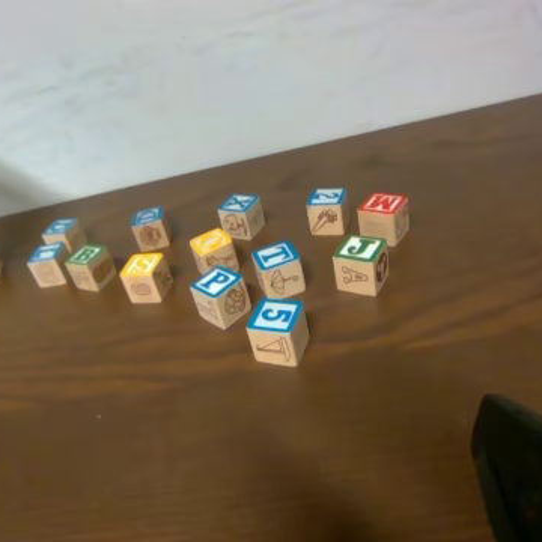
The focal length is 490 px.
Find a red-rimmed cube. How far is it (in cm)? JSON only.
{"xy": [383, 211], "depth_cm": 37.6}
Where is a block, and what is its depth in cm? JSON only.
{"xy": [279, 322], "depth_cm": 30.3}
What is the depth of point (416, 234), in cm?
39.4
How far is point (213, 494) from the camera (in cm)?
25.5
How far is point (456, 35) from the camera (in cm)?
52.3
